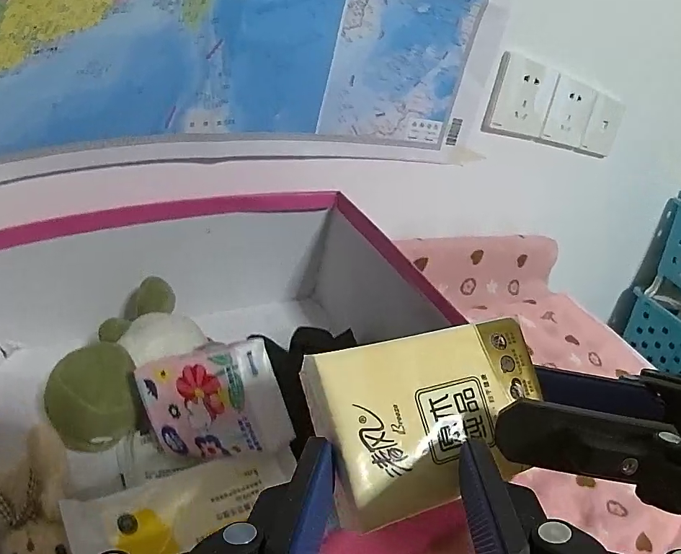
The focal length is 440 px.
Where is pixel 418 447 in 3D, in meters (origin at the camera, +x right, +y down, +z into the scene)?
(0.021, 0.046, 0.113)

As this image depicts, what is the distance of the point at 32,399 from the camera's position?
240mm

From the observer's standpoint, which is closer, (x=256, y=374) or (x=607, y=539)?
(x=256, y=374)

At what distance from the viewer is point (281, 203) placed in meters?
0.32

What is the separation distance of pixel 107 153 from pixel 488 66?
12.72 inches

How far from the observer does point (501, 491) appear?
0.08m

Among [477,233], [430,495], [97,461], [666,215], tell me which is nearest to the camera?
[430,495]

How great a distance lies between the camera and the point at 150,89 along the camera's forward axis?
25.7cm

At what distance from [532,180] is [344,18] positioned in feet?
0.98

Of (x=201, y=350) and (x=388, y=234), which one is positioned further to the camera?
(x=388, y=234)

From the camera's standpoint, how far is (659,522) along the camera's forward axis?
23.1 cm

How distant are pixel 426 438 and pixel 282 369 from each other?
0.485 ft

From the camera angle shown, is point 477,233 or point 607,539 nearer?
point 607,539

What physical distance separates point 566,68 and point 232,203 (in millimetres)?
369

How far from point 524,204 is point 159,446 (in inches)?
17.81

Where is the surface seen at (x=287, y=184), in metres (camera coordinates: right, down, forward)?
(-0.043, -0.074, 0.350)

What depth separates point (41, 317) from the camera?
0.27m

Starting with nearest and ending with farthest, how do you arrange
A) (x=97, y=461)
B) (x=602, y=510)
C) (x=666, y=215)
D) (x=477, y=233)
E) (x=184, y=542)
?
(x=184, y=542) < (x=97, y=461) < (x=602, y=510) < (x=477, y=233) < (x=666, y=215)

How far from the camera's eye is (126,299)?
296 mm

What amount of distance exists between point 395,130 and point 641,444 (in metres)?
0.32

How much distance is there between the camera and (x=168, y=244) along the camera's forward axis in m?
0.29

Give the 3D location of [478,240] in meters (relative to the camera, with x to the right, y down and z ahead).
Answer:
(0.147, -0.041, 0.463)

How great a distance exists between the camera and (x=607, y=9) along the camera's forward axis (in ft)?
1.21
